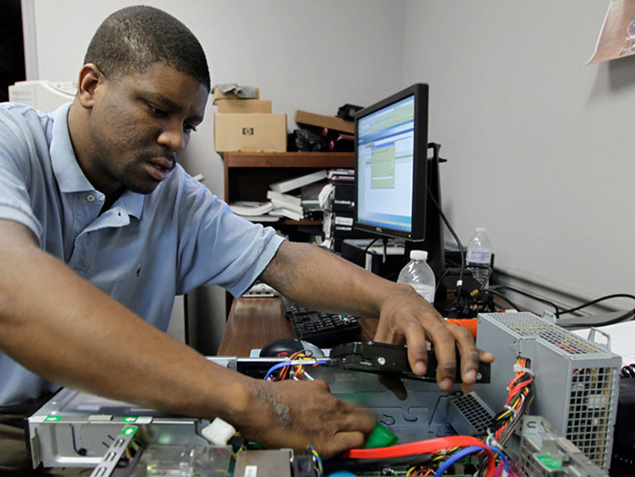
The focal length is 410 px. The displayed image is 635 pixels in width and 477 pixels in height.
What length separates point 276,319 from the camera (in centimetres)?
117

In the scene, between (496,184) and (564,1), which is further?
(496,184)

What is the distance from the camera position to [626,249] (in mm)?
962

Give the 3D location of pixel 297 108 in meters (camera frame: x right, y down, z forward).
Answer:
(-0.13, -0.74, 2.36)

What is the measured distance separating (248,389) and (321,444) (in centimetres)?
9

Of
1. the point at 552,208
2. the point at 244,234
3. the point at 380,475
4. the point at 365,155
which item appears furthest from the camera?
the point at 365,155

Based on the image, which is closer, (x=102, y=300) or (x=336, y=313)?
(x=102, y=300)

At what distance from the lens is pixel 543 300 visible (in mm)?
1173

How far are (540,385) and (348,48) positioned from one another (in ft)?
7.33

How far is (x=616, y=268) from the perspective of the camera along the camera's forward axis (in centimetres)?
99

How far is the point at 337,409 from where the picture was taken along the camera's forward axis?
0.46m

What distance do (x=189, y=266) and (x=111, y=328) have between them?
61 cm

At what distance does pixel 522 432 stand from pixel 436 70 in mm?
1787

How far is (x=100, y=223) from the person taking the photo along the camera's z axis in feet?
2.59

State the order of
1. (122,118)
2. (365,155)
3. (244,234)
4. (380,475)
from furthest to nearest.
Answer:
(365,155), (244,234), (122,118), (380,475)

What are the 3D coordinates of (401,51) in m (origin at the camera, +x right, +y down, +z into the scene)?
(0.46, -1.05, 2.38)

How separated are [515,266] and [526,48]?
0.64 m

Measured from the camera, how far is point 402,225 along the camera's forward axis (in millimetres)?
1151

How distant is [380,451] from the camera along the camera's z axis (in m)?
0.42

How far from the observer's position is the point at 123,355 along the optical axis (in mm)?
400

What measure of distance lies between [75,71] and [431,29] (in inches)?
73.4

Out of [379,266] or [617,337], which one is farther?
[379,266]

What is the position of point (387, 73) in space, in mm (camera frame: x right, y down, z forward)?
(384, -930, 2389)
